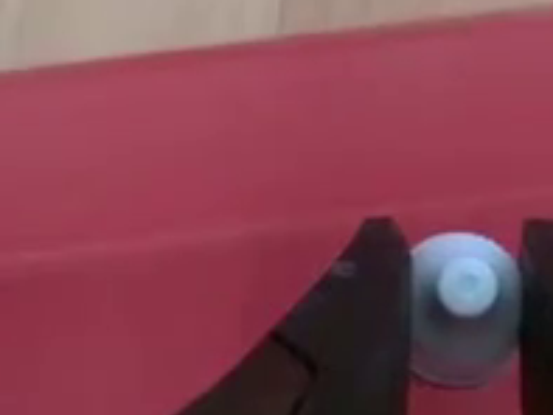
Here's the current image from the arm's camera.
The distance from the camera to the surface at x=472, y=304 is 0.10 m.
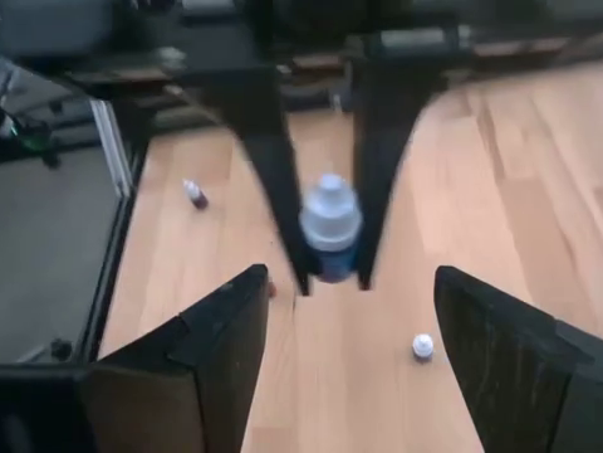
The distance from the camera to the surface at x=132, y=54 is 0.13 m.
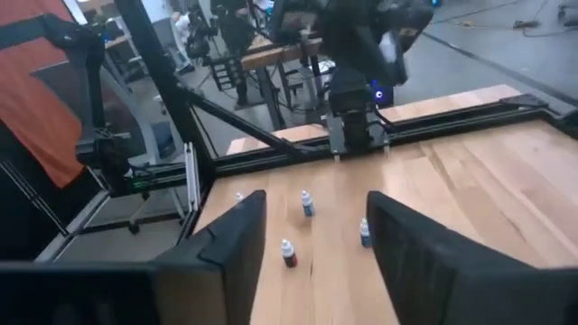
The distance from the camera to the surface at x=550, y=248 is 0.37 m.
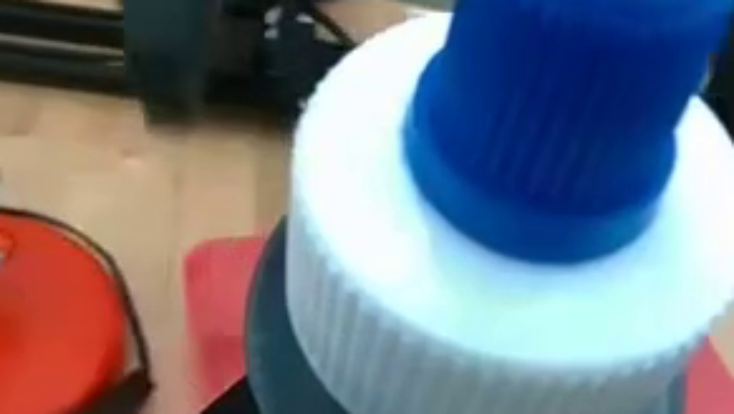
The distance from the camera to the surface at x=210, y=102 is 0.56 m.
